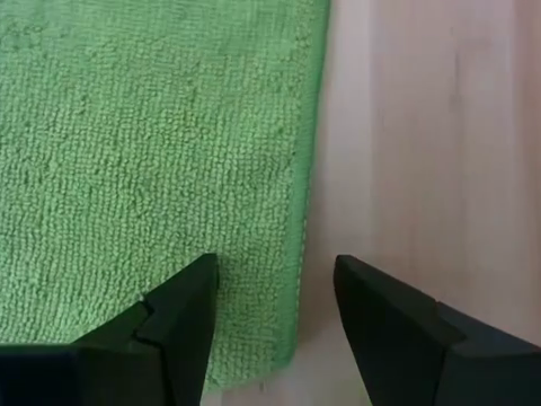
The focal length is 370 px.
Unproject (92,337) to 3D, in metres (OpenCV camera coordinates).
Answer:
(-0.030, 0.022, 0.058)

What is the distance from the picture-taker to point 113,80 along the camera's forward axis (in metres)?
0.107

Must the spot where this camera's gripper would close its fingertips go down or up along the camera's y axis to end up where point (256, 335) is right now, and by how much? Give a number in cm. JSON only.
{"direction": "down", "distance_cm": 2.0}

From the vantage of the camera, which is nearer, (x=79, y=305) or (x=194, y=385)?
(x=194, y=385)

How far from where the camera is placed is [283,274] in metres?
0.111

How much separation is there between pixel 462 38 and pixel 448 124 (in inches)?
1.05

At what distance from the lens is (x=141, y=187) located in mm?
108

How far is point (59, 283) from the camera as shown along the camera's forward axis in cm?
10.6

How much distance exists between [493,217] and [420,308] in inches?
2.35

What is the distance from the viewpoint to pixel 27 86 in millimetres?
105

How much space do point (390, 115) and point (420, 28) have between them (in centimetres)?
2.8

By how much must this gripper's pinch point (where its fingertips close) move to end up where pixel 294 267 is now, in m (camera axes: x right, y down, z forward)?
(0.005, -0.001, 0.001)

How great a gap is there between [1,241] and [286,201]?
0.288 ft

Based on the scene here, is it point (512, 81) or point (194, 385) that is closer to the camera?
point (194, 385)

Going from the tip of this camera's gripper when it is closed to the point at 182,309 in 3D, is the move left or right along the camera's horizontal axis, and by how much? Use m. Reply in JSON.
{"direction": "left", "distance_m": 0.019}

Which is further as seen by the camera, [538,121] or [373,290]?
[538,121]

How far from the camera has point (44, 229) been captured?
10.5 cm

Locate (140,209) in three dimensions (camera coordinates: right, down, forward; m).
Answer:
(-0.039, 0.002, 0.108)

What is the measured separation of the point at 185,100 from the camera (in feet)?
0.357

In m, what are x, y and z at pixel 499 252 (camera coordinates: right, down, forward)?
(0.070, 0.015, 0.116)

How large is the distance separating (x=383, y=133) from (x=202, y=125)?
5.5cm

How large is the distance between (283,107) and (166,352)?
0.255ft

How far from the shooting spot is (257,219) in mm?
110

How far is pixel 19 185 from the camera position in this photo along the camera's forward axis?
0.105 meters

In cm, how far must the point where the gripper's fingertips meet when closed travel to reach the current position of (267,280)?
0.5
